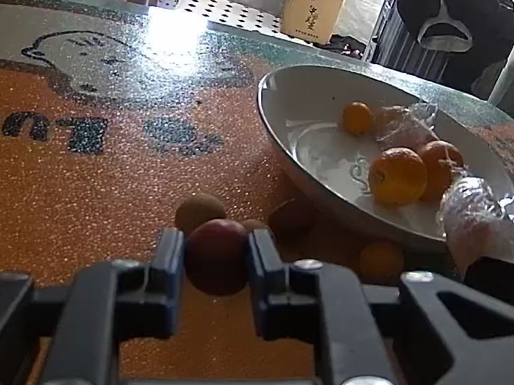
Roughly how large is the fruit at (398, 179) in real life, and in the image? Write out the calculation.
True size: about 3.7 cm
Opposite edges: (398, 148), (398, 206)
Apparent size = 206 - 148 = 58 px
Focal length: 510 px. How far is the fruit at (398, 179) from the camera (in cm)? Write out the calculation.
Distance = focal length * true size / apparent size = 510 * 3.7 / 58 = 32.5 cm
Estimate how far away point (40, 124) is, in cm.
30.9
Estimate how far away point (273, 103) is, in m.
0.35
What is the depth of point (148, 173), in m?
0.30
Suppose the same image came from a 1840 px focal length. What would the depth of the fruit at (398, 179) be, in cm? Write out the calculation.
Distance = focal length * true size / apparent size = 1840 * 3.7 / 58 = 117.4 cm
